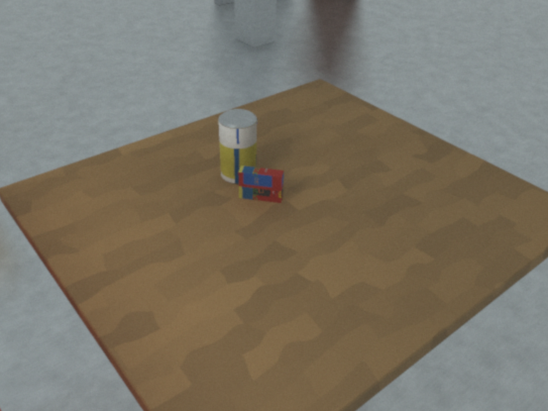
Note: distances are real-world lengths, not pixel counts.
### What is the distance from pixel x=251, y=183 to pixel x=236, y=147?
0.07 m

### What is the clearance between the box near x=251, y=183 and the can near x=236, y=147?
0.02 m

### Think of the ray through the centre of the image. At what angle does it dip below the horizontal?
37 degrees

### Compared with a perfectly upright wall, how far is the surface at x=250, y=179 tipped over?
0 degrees

